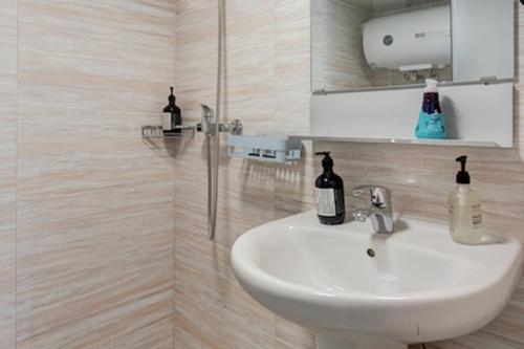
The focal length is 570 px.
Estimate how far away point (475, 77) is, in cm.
144.2
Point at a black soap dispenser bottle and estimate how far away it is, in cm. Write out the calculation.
Location: (329, 194)
Opposite edges: (325, 152), (332, 223)
Span in the image = sqrt((332 - 325)**2 + (223 - 152)**2) = 71 px
Real span ~ 19.9 cm
Depth = focal length * real span / span in the image = 570 * 19.9 / 71 = 159.8 cm
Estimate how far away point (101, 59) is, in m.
2.060
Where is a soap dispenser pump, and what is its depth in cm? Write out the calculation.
Location: (464, 209)
Opposite edges: (460, 156), (467, 243)
Span in the image = sqrt((467 - 460)**2 + (243 - 156)**2) = 87 px
Real span ~ 21.0 cm
Depth = focal length * real span / span in the image = 570 * 21.0 / 87 = 137.6 cm
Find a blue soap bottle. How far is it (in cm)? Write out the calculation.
Location: (431, 114)
Opposite edges: (430, 79), (432, 138)
Span in the image = sqrt((432 - 430)**2 + (138 - 79)**2) = 59 px
Real span ~ 15.1 cm
Depth = focal length * real span / span in the image = 570 * 15.1 / 59 = 145.9 cm
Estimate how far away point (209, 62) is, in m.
2.128
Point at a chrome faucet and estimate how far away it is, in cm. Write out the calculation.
Location: (375, 209)
Opposite edges: (367, 184), (385, 232)
Span in the image = sqrt((385 - 367)**2 + (232 - 184)**2) = 51 px
Real span ~ 13.3 cm
Depth = focal length * real span / span in the image = 570 * 13.3 / 51 = 148.6 cm
